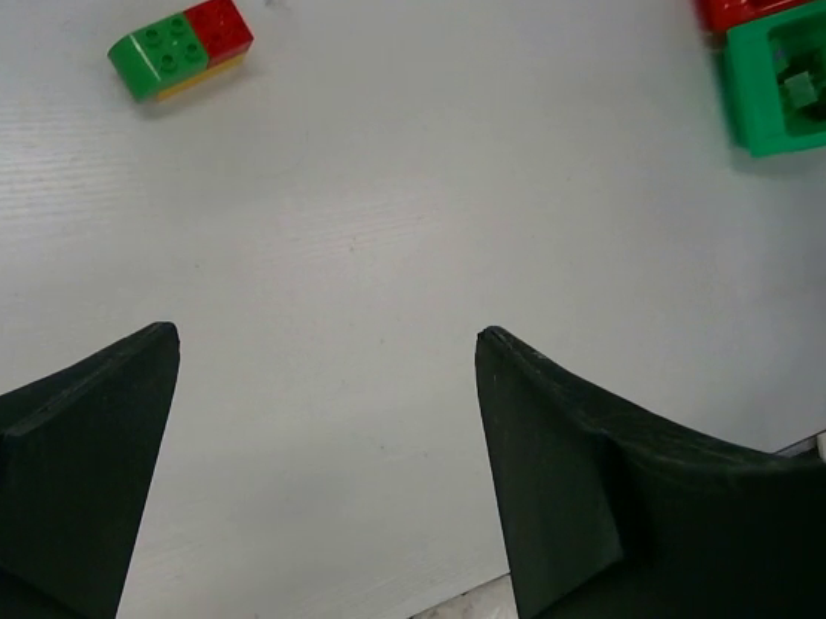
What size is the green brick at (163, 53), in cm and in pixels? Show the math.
Physical size ≈ 4.9 cm
Opposite edges: (120, 75), (196, 37)
Size in the image = √((196 - 120)² + (75 - 37)²) = 85 px
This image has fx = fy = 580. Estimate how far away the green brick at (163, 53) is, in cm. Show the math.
Depth = focal length × physical size / size in the image = 580 × 4.9 / 85 = 33.4 cm
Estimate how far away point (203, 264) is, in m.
0.367
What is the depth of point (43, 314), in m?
0.332
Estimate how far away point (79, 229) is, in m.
0.342
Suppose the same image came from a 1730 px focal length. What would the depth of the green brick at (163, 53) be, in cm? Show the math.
Depth = focal length × physical size / size in the image = 1730 × 4.9 / 85 = 99.7 cm
